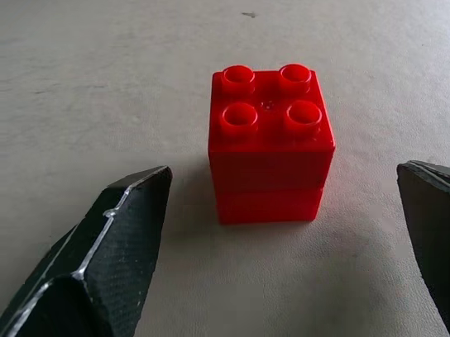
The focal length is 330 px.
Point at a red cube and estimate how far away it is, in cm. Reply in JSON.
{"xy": [270, 141], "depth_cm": 8.4}
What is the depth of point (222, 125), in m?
0.083
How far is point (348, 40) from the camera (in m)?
0.175
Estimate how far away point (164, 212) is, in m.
0.095
